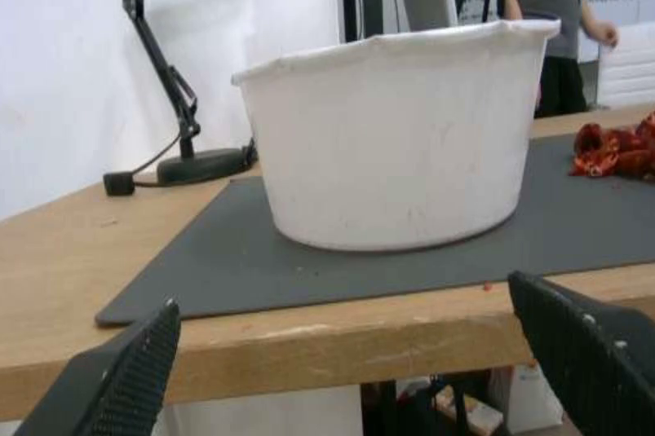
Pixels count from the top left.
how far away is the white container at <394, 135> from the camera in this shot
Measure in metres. It's 0.223 metres away.
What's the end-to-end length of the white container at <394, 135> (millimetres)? It's 175 millimetres long.
